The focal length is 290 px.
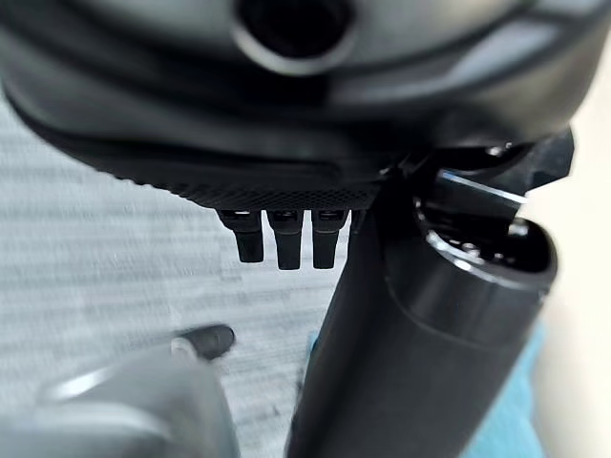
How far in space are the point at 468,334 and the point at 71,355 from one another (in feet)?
2.184

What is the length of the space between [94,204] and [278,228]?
567mm

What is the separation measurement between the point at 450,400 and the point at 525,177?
54 millimetres

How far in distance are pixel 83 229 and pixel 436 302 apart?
2.169 ft

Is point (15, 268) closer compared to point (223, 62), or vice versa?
point (223, 62)

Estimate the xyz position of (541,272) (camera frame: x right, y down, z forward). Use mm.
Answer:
(47, 7, 61)

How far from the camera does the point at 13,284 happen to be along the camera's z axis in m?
0.496

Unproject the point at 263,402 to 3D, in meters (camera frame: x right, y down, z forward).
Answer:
(-0.113, 0.324, 0.580)

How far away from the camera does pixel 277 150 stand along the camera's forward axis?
6.2 cm

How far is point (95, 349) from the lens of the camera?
516 mm

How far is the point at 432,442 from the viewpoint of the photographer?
74mm

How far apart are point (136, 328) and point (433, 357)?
61.4 cm

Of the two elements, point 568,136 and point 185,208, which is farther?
point 185,208

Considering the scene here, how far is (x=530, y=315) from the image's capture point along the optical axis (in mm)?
60

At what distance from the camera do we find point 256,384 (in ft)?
1.913

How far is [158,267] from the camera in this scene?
22.31 inches

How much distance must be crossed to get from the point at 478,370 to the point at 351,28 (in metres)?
0.072

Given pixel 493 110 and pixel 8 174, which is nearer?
pixel 493 110

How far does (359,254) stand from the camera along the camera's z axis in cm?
7.8

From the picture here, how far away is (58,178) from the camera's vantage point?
0.525m

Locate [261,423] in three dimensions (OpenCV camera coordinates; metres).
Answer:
(-0.115, 0.360, 0.571)
